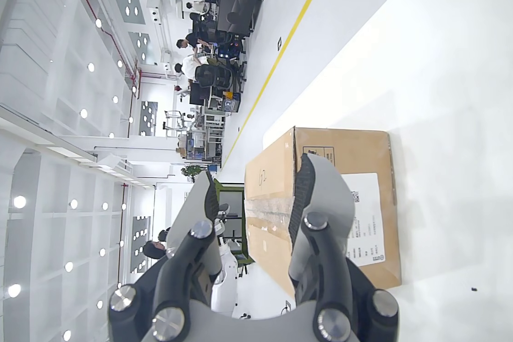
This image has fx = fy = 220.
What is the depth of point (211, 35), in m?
4.045
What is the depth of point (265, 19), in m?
3.192
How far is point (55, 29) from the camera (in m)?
3.557
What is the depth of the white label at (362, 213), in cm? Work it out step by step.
Physical size ≈ 12.9 cm
Edge pixels: (360, 173), (366, 264)
Apparent size = √((366 - 360)² + (264 - 173)²) = 91 px
Distance from the camera = focal length × physical size / apparent size = 220 × 12.9 / 91 = 31.2 cm
